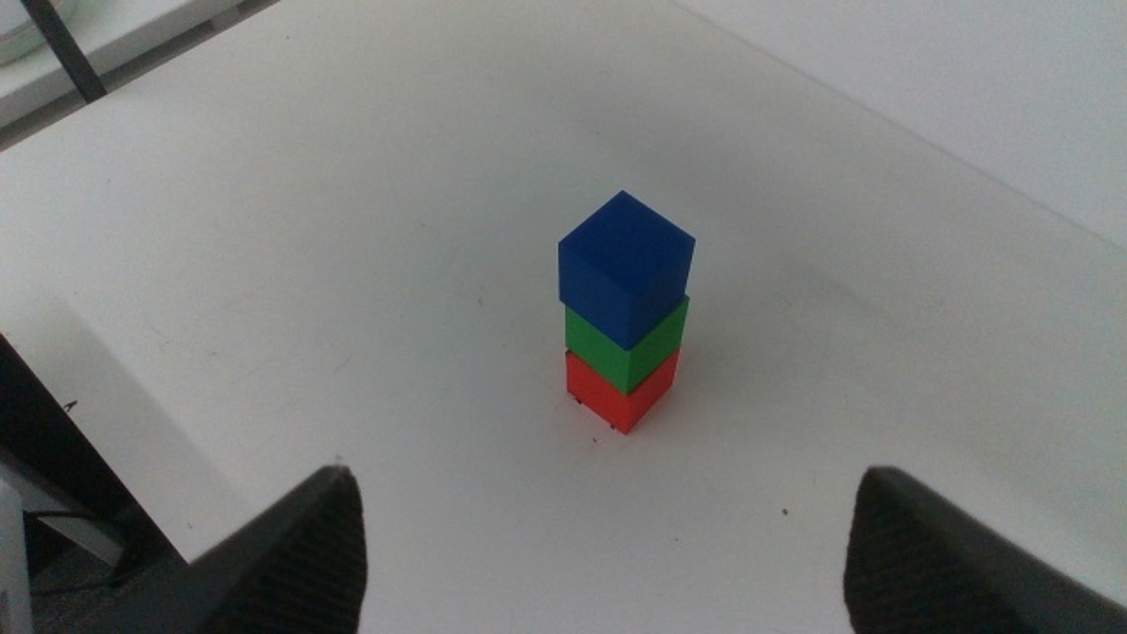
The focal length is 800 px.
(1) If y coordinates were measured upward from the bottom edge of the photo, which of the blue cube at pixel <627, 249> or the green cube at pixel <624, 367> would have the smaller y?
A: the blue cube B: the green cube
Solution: B
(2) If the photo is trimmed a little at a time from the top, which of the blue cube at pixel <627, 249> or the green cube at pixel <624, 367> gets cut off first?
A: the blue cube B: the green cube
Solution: A
